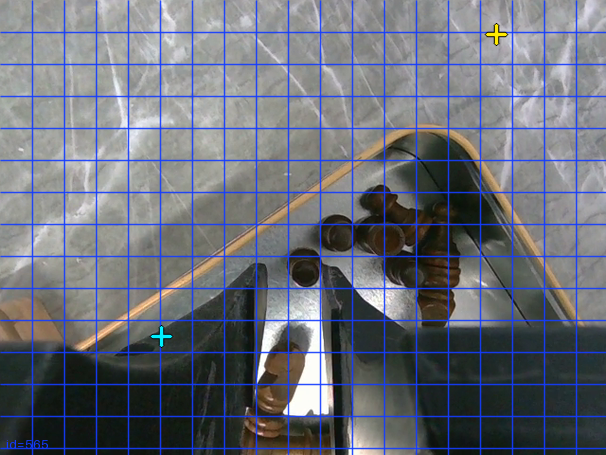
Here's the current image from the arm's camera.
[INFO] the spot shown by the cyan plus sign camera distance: 3.5 in.
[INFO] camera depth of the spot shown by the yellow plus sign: 7.3 in.
